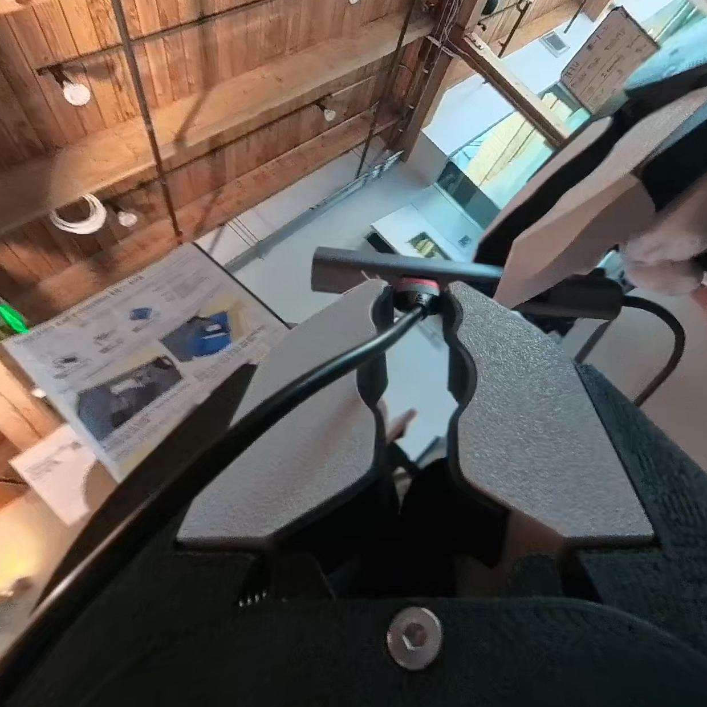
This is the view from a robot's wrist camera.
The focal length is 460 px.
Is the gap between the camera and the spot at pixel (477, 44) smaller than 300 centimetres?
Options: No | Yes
No
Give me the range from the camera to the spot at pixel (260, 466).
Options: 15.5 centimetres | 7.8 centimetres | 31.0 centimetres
7.8 centimetres
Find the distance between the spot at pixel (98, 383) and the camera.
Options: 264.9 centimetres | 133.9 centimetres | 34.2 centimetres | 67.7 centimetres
67.7 centimetres
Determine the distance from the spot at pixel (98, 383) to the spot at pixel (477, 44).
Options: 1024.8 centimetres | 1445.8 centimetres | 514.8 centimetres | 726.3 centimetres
514.8 centimetres
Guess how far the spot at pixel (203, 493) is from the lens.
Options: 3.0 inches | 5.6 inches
3.0 inches
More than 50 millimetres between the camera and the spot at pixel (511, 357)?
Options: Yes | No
Yes
